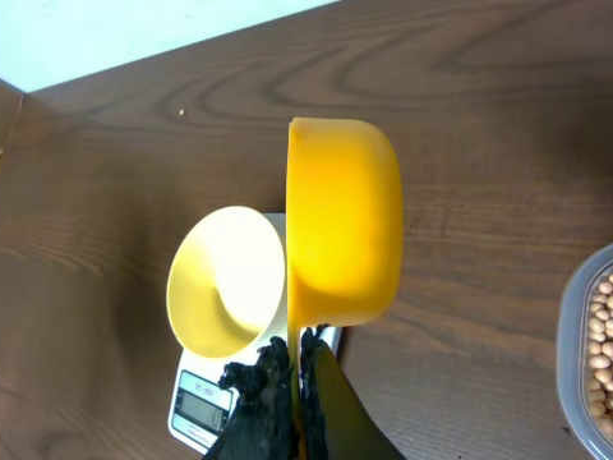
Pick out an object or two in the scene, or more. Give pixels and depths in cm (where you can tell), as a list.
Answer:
- bright yellow scoop (345, 217): 9.9 cm
- clear tub (575, 320)
- pale yellow bowl (226, 281): 35.6 cm
- white scale (201, 403): 36.8 cm

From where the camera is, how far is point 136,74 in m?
0.643

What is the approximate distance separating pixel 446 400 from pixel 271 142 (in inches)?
11.62

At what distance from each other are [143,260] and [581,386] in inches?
17.44

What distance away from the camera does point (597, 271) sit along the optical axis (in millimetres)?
211

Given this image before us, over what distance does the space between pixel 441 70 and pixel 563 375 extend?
0.266 metres

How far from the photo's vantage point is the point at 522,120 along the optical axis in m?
0.321

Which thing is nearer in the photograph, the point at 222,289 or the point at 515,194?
the point at 515,194

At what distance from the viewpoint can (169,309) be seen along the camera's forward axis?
0.332 metres

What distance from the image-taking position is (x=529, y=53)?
1.097 ft

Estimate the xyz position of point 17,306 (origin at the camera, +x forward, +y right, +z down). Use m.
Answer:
(0.618, -0.451, 0.119)

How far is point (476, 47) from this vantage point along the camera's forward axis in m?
0.359

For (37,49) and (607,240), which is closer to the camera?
(607,240)

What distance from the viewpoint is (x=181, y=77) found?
573 mm

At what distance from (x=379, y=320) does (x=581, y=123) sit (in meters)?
0.202

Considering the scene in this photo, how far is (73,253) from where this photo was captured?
1.909 feet

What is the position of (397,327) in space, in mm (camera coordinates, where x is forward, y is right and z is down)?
(321, 69, 75)

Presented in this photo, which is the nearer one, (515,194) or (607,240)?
(607,240)
